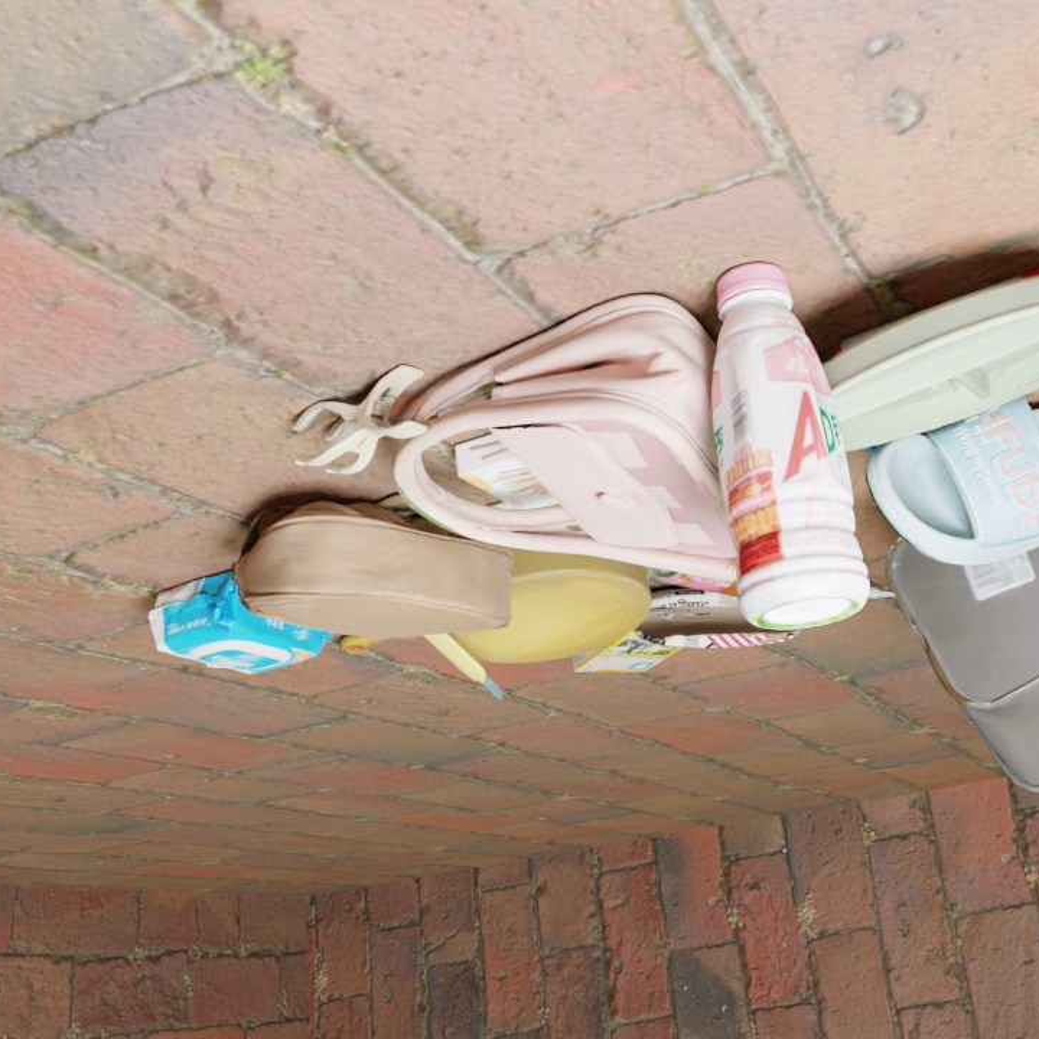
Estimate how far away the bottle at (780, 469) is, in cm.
71.0
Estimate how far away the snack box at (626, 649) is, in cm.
138.6
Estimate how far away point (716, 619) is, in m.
1.231
